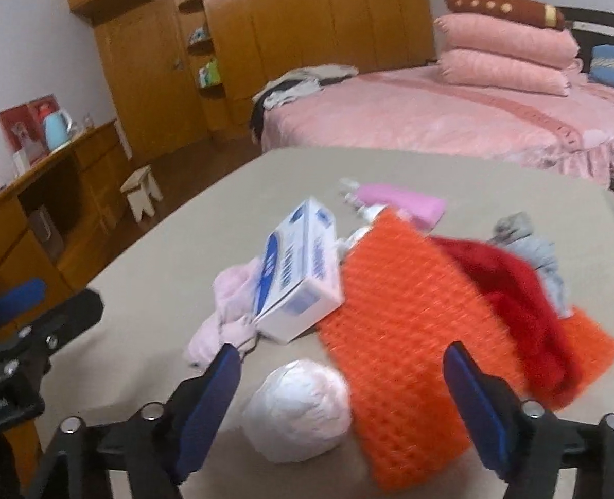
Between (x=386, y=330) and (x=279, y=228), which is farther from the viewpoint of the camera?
(x=279, y=228)

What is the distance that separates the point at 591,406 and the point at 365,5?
357.0 centimetres

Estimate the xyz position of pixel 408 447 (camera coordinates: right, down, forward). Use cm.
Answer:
(4.5, 9.2, 12.1)

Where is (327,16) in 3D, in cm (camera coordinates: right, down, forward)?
(12.6, -232.1, 253.0)

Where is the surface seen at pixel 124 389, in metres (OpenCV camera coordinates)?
(-0.150, 0.108, 0.205)

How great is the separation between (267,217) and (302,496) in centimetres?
29.8

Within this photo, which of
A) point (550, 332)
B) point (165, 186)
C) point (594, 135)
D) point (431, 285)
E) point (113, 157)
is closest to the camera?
point (550, 332)

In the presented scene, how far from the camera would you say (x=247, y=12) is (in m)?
2.345

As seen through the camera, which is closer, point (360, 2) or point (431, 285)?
point (431, 285)

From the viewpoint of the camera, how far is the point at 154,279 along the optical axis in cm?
32.3

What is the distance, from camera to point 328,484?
129 millimetres

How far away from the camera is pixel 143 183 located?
1.855 meters

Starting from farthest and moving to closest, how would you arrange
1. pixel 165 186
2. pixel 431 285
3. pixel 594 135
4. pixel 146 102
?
pixel 146 102 → pixel 165 186 → pixel 594 135 → pixel 431 285

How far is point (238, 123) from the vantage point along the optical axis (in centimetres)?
296.3

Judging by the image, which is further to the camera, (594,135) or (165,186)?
(165,186)

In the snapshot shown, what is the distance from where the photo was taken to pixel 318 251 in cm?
21.1

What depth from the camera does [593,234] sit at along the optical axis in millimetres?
218

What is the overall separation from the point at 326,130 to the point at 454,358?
0.775 m

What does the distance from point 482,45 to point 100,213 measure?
2.100 meters

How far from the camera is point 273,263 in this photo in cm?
23.1

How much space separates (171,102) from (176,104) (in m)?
0.064

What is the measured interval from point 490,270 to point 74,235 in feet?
5.747

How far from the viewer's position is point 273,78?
9.158 feet
